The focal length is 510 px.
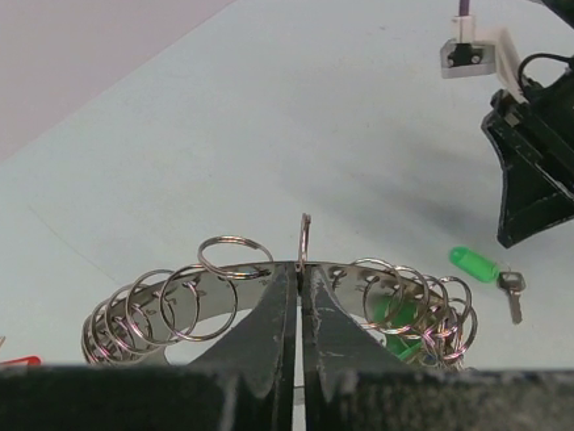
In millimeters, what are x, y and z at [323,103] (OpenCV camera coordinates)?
(47, -141, 646)

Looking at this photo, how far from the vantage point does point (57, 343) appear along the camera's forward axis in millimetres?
486

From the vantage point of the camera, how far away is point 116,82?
72.0cm

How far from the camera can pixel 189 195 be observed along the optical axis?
0.580m

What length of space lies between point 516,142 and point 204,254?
312 mm

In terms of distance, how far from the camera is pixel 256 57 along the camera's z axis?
71.8 centimetres

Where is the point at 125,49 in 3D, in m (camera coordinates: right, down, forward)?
(-0.220, -0.227, 0.706)

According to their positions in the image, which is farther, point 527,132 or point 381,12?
point 381,12

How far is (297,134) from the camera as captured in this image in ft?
2.024

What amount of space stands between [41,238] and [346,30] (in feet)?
1.593

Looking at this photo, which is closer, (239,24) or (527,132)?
(527,132)

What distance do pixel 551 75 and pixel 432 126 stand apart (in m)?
0.176

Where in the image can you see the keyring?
(176, 298)

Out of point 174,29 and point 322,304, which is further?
point 174,29

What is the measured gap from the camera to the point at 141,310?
19.9 cm

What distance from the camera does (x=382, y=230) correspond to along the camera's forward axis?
52.0 cm

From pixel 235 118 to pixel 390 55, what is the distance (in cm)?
22.9

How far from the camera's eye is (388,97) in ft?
2.092
